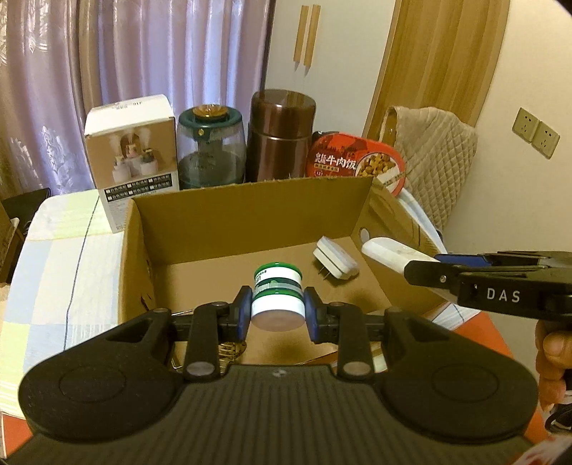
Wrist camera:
Q: At what distance from the camera does the spot at column 317, row 270 appear? Tell me briefly.
A: Close to 0.390 m.
Q: At what distance from the camera does the spot at column 58, row 285 appear? Tell me briefly.
A: Close to 0.291 m.
Q: At what distance from the camera does the spot at column 410, row 353 appear? Tell me briefly.
A: Close to 0.062 m.
